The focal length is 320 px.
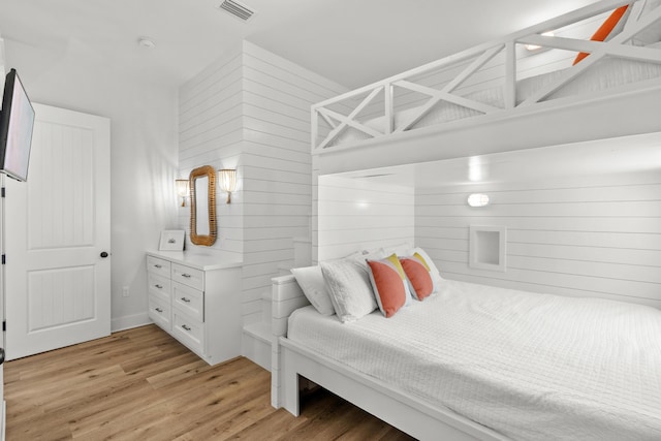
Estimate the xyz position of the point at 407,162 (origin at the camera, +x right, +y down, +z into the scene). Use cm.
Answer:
(45, -34, 188)

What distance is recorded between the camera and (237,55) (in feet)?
9.82

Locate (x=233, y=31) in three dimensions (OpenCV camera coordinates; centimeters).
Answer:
(-82, -160, 276)

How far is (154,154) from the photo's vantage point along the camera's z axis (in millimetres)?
3730

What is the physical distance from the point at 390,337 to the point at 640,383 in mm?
962

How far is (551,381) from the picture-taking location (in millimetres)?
1242

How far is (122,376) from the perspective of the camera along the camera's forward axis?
249 cm

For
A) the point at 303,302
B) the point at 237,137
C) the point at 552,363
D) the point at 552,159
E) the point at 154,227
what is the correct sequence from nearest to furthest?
the point at 552,363, the point at 552,159, the point at 303,302, the point at 237,137, the point at 154,227

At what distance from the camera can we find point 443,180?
2.69 metres

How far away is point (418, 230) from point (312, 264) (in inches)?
54.3

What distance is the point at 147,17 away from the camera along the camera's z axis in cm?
255

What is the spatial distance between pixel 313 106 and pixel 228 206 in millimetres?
1266

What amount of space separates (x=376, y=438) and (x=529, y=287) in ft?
5.88

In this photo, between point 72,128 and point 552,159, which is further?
point 72,128

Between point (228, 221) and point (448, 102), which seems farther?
point (228, 221)

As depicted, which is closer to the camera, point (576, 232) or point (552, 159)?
point (552, 159)

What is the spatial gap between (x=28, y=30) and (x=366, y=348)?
366cm

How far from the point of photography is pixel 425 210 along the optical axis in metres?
3.40

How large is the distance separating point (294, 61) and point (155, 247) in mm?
2575

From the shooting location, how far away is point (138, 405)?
212 centimetres

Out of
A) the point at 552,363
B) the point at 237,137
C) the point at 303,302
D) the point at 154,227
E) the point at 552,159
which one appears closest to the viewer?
the point at 552,363

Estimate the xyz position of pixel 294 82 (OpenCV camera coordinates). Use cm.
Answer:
(-37, -142, 334)

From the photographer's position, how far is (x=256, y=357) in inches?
107
